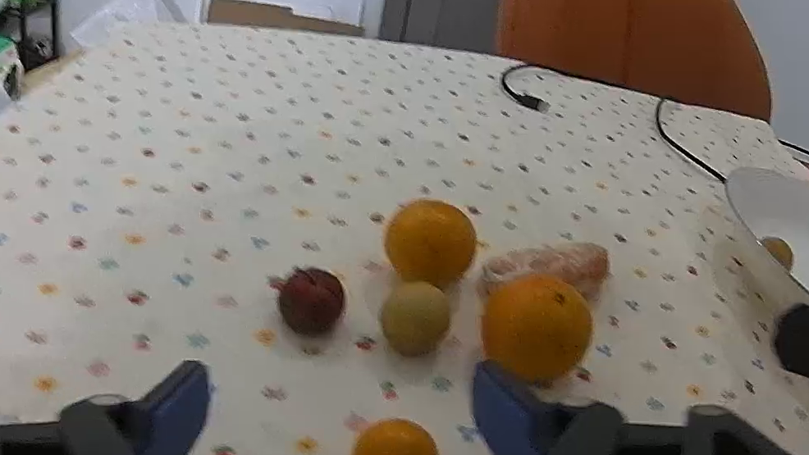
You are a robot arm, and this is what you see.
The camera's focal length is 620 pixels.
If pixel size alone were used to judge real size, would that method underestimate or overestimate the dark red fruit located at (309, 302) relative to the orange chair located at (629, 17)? Overestimate
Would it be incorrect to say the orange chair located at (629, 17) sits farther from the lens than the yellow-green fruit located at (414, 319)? No
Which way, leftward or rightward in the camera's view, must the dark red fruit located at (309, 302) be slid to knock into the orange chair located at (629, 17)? Rightward
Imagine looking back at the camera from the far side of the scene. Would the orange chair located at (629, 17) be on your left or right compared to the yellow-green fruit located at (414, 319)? Left
